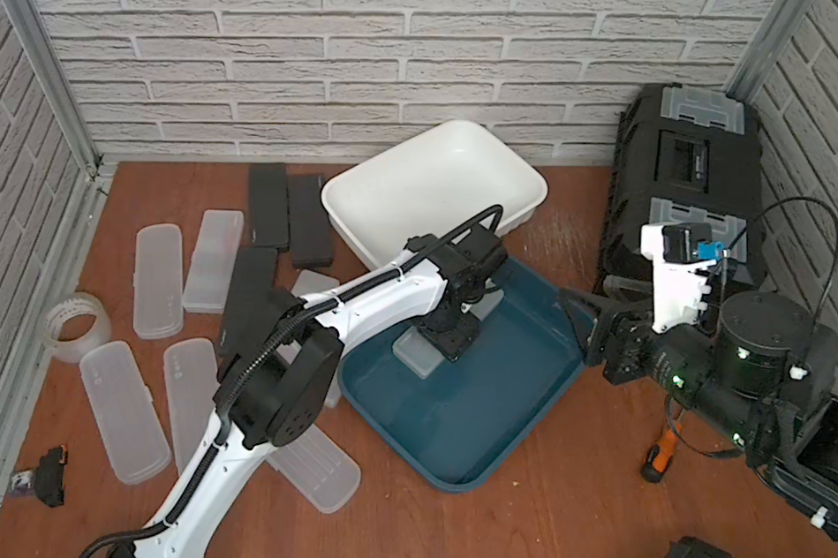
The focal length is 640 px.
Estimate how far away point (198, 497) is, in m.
0.621
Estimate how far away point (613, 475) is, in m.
0.870
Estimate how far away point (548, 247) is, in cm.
110.9
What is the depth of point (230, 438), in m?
0.608
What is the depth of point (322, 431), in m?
0.879
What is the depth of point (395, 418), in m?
1.118
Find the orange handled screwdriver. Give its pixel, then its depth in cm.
(657, 460), 85.0 cm
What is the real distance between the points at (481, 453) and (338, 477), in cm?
19.6
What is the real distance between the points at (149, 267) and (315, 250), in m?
0.278
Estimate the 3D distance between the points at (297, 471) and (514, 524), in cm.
29.1
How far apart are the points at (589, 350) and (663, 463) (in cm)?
39.9
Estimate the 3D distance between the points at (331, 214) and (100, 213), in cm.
43.2
